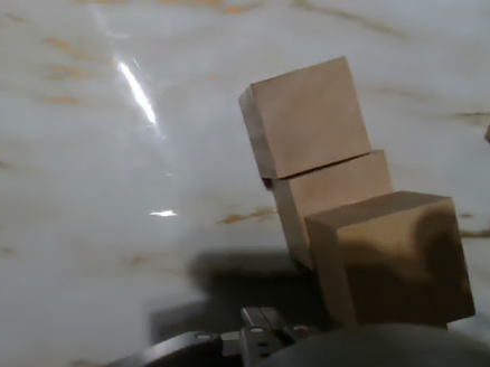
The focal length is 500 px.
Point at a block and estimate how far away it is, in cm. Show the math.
Position in the image: (390, 266)
Edge pixels: (319, 280), (462, 250)
Apparent size = sqrt((462 - 319)**2 + (280 - 250)**2) = 146 px
Real size ~ 7.6 cm
Depth = focal length * real size / apparent size = 500 * 7.6 / 146 = 26.0 cm
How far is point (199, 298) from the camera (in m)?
0.366
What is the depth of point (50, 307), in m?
0.364
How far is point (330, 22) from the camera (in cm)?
35.5
